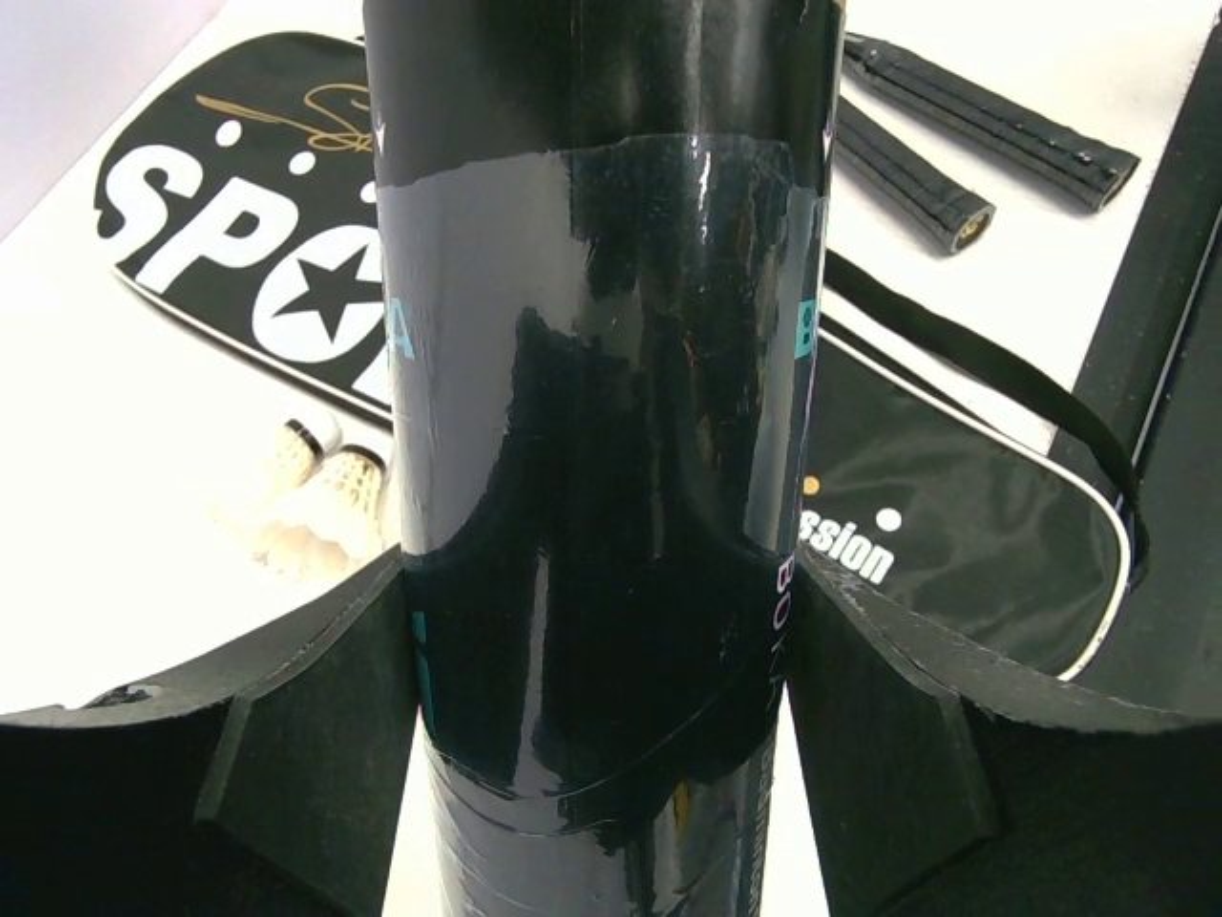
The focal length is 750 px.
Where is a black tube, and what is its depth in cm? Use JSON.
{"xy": [604, 167], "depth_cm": 8.2}
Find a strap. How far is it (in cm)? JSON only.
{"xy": [990, 363], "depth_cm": 37.2}
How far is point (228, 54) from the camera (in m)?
0.561
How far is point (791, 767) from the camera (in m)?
0.322
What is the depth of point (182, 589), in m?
0.401
